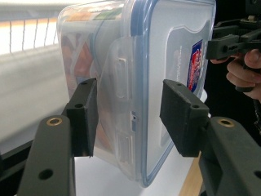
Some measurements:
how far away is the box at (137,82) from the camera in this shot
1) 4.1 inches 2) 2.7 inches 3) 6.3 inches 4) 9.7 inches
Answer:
1) 4.1 inches
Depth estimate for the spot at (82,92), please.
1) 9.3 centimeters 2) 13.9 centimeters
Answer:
1) 9.3 centimeters
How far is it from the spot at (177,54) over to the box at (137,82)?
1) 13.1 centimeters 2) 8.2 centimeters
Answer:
2) 8.2 centimeters
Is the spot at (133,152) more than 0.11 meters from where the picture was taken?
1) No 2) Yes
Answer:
2) Yes
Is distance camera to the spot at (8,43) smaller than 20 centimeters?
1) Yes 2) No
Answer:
2) No
